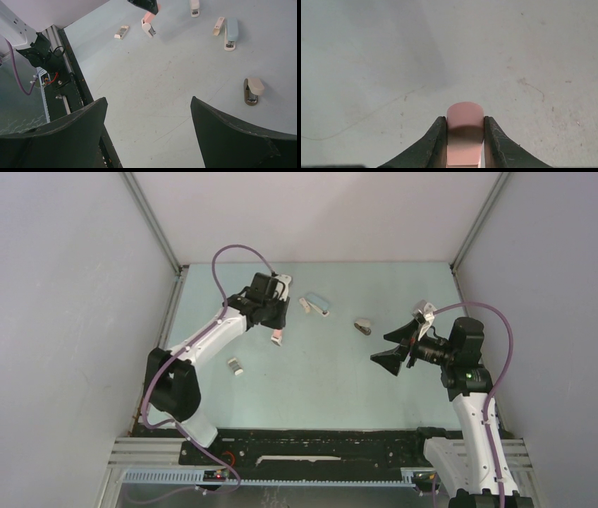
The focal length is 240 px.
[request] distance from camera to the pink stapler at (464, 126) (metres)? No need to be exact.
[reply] From the lens, the pink stapler at (464, 126) is about 0.13 m away.
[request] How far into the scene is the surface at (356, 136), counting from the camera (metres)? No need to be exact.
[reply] Measured from the camera, the surface at (356, 136) is 0.29 m away.
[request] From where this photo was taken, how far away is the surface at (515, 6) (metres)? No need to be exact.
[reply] The surface at (515, 6) sits 0.27 m from the camera.
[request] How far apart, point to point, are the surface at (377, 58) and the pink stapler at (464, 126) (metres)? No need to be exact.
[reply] In the real scene, the surface at (377, 58) and the pink stapler at (464, 126) are separated by 0.18 m, point to point.
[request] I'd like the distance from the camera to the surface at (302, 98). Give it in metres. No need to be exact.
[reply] The depth of the surface at (302, 98) is 0.29 m.
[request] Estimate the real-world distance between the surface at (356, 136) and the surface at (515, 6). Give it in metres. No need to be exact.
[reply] The segment joining the surface at (356, 136) and the surface at (515, 6) has a length of 0.24 m.
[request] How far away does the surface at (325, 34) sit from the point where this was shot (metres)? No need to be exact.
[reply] The distance from the camera to the surface at (325, 34) is 0.27 m.
